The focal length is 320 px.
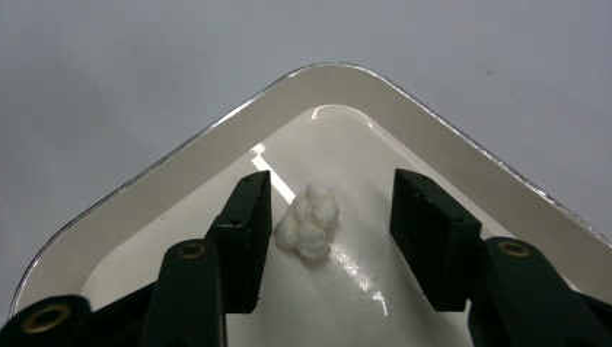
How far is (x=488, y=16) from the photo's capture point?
0.527ft

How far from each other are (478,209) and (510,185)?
1.5 cm

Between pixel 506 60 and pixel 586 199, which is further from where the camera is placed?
pixel 506 60

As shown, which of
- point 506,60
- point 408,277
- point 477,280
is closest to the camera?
point 477,280

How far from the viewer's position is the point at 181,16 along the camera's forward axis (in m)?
0.18

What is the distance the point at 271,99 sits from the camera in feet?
0.42

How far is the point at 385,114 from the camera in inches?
5.02

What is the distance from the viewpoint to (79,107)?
0.16 meters

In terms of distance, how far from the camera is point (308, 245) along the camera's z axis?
0.328 feet

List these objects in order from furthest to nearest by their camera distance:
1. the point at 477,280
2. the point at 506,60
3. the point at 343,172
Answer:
1. the point at 506,60
2. the point at 343,172
3. the point at 477,280

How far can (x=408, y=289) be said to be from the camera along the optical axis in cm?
10.3

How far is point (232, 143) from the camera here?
12.7 cm

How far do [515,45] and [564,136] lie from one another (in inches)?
2.05

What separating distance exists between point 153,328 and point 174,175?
3.15 inches

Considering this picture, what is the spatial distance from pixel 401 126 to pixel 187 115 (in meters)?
0.10

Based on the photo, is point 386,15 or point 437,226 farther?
point 386,15

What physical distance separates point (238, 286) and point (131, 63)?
0.15 m

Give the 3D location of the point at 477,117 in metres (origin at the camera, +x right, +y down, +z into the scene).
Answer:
(0.072, -0.024, 0.133)

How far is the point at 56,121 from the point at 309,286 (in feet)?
0.48

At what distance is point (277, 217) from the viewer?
117 millimetres

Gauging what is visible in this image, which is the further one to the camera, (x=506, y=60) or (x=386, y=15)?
(x=386, y=15)

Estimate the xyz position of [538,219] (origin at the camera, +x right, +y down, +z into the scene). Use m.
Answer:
(0.073, 0.014, 0.099)

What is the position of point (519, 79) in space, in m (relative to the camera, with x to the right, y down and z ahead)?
(0.095, -0.042, 0.141)
